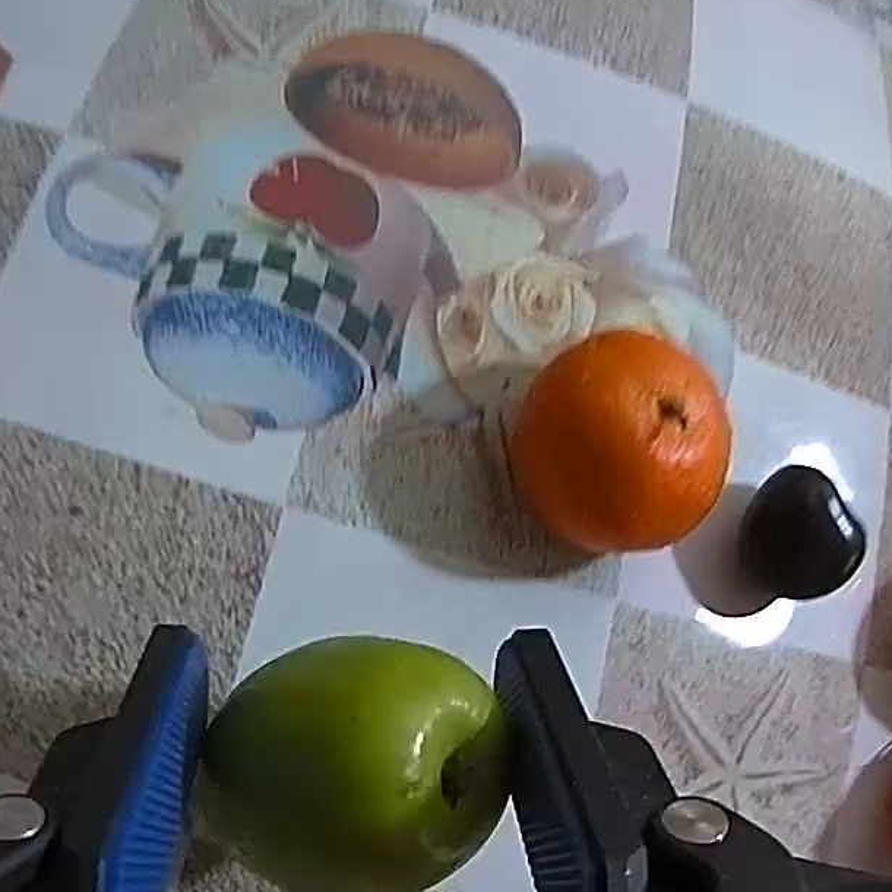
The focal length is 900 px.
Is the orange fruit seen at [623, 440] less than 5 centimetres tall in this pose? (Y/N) Y
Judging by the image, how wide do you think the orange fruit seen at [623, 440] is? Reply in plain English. Width-wise, the orange fruit seen at [623, 440] comes in at 3.9 centimetres.
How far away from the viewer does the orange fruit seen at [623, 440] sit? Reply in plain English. The orange fruit seen at [623, 440] is at a depth of 14.0 centimetres.
